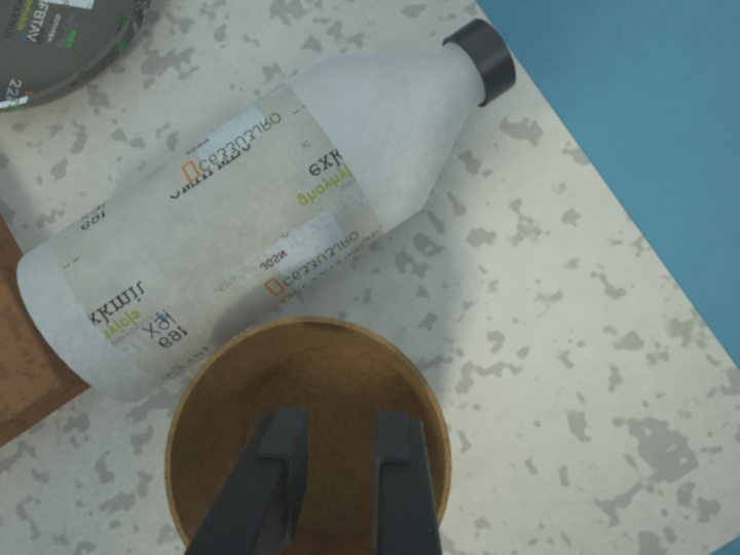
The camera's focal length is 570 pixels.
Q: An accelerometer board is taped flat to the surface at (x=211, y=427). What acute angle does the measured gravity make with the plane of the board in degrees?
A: 3
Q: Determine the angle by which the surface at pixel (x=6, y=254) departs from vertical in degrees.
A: 0
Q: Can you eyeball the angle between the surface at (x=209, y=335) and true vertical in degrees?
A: 18
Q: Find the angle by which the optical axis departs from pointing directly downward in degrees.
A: 11
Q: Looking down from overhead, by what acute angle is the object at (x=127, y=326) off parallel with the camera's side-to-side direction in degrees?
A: 34
